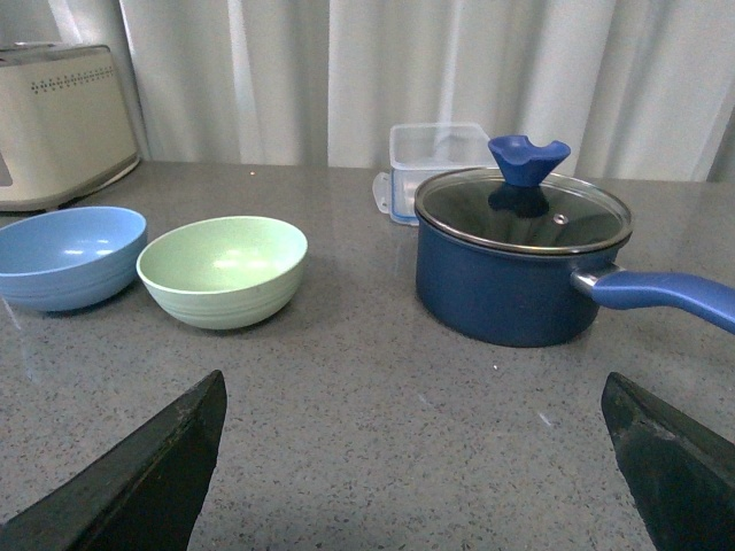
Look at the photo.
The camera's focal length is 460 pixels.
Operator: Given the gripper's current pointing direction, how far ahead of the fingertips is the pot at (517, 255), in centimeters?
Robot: 19.4 cm
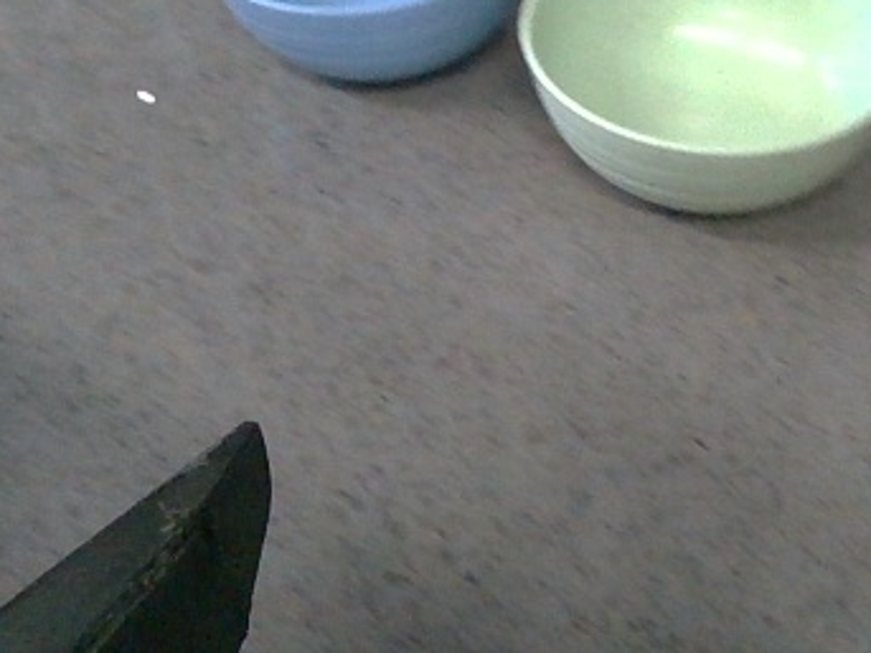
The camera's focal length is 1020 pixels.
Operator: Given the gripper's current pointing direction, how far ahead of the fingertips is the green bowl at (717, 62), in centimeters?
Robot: 30.3 cm
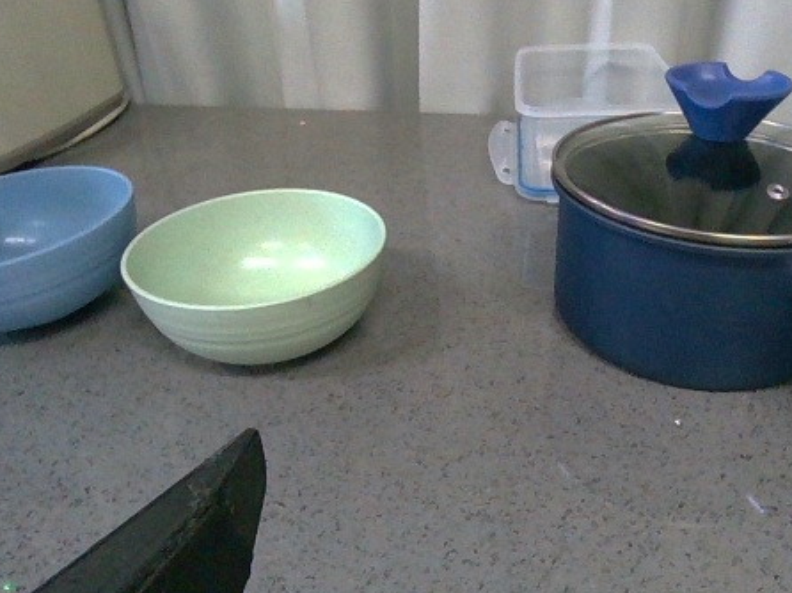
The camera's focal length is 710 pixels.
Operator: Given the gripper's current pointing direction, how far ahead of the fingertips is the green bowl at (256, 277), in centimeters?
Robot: 29.3 cm
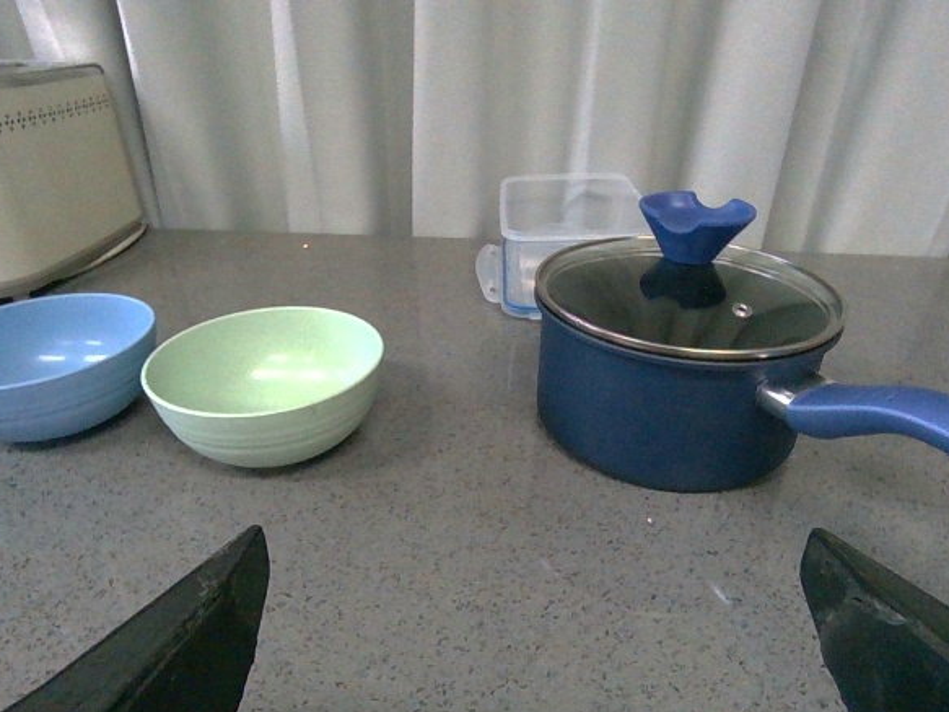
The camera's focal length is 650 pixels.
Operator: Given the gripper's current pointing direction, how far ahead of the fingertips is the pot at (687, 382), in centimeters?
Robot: 19.5 cm
